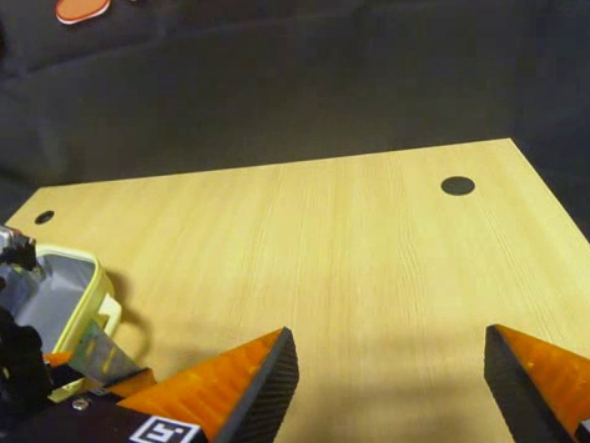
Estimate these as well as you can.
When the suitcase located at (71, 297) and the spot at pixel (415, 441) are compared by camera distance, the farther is the suitcase located at (71, 297).
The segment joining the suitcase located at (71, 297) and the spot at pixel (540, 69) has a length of 33 inches.
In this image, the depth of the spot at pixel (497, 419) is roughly 11 inches.
